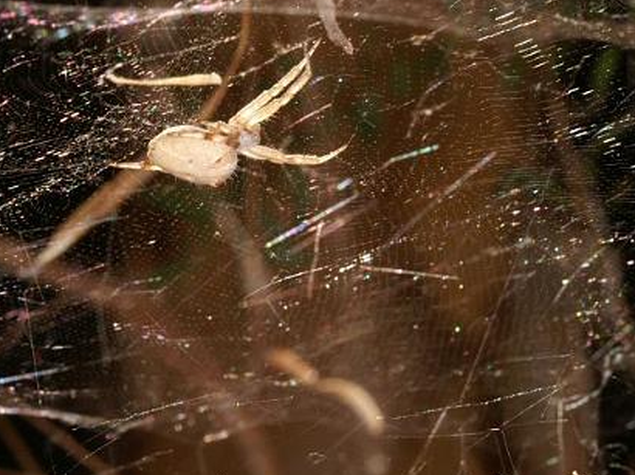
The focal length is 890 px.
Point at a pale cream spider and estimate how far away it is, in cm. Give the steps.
Position in the image: (226, 138)
Endpoints: (118, 166), (310, 79)
Apparent size = √((310 − 118)² + (166 − 79)²) = 211 px
True size ≈ 1.7 cm
Depth = focal length × true size ÷ apparent size = 890 × 1.7 ÷ 211 = 7.2 cm
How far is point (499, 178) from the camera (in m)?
0.076
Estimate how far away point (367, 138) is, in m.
0.074
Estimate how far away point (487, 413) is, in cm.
8.0
